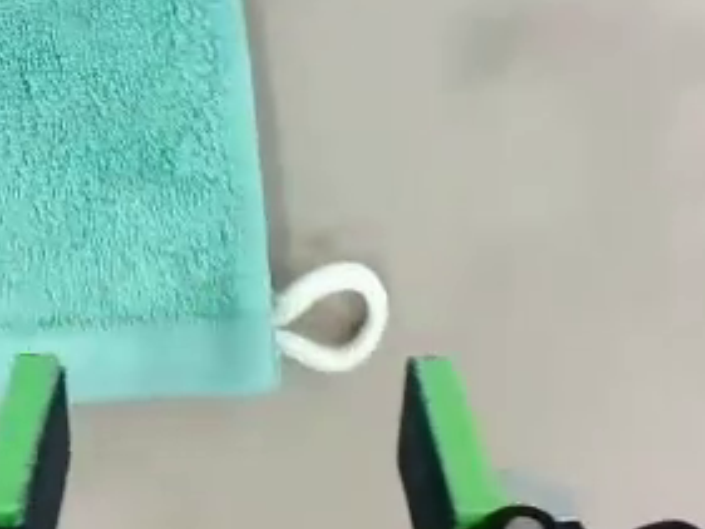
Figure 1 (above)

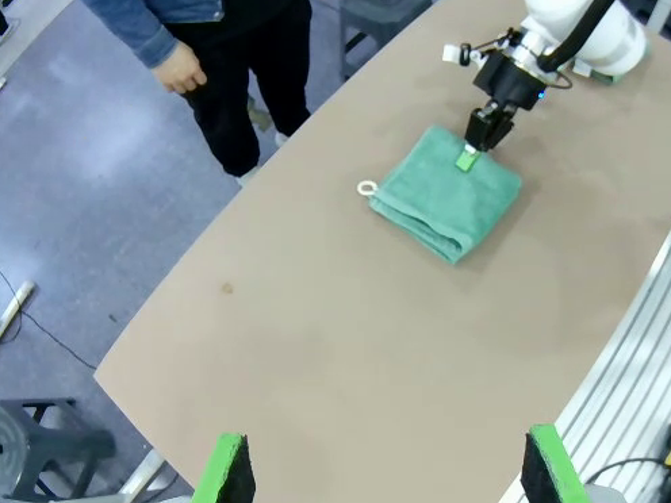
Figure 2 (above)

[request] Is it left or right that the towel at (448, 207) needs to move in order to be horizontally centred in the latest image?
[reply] left
